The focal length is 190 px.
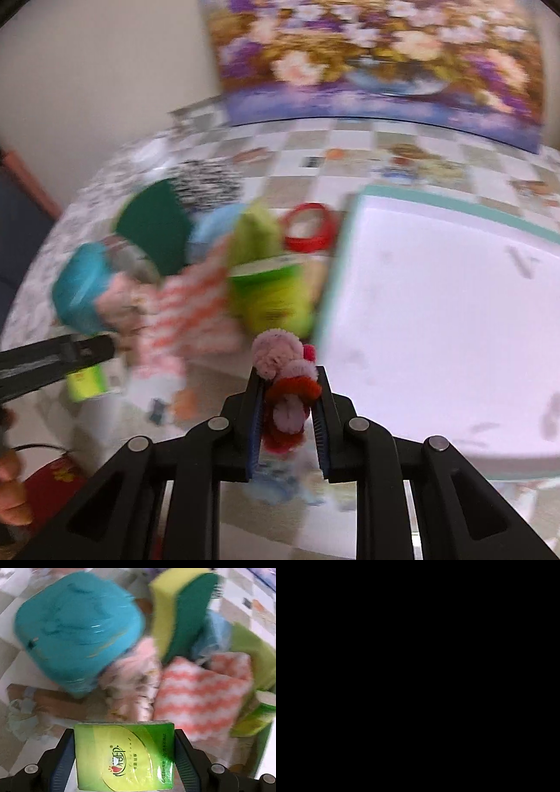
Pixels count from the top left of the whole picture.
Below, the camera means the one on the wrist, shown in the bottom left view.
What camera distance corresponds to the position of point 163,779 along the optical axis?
10.6 centimetres

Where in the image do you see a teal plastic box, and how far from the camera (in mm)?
(77, 627), 111 mm

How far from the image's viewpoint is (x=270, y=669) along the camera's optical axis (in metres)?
0.15

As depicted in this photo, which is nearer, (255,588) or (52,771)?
(52,771)

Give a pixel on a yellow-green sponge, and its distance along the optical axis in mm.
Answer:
(180, 609), 138 mm

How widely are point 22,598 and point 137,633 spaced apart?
0.627 ft

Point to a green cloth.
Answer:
[257, 651]

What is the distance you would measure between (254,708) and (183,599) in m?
0.12

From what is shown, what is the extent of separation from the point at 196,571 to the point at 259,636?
20.9 centimetres

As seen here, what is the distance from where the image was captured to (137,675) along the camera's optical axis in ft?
0.49

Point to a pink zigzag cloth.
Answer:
(199,697)

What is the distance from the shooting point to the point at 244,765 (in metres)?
0.20

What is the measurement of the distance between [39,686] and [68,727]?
54mm

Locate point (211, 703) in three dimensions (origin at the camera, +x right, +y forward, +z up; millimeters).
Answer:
(68, 161, -21)

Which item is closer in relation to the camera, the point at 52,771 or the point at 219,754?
the point at 52,771

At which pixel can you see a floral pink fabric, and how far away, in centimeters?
[135,685], 16.3 centimeters

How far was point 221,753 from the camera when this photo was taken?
0.20 meters

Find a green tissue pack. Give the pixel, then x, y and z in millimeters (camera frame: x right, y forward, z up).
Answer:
(124,756), at (-8, 103, -45)

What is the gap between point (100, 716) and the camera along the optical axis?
18.2 cm

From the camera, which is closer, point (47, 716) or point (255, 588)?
point (47, 716)

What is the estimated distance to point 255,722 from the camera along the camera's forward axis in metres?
0.17

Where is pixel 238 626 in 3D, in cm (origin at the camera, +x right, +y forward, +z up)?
(13.3, 21.4, 7.1)

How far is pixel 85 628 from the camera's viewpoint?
4.41 inches
